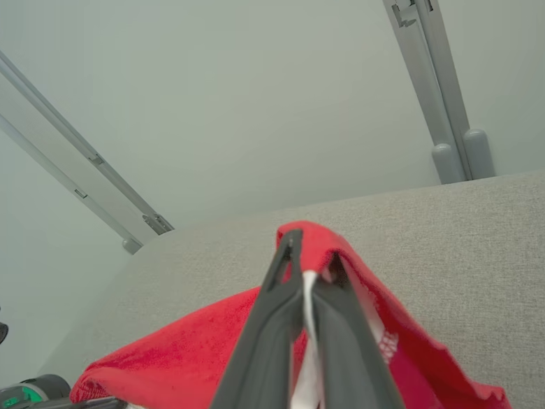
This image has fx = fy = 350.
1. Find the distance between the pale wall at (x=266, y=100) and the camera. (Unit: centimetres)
70.8 centimetres
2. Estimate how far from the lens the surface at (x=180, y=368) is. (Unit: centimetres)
20.6 centimetres
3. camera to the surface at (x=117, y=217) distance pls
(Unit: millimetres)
1114 millimetres
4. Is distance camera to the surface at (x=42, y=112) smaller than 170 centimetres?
Yes
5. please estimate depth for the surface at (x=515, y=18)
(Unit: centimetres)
45.3 centimetres
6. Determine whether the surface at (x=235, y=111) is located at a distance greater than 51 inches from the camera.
No
